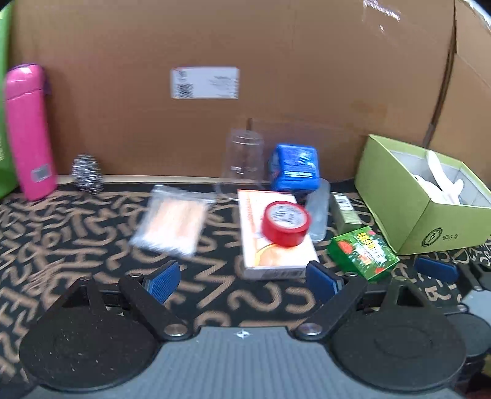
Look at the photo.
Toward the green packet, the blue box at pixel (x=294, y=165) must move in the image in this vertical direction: down.
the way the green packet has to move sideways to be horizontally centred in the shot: left.
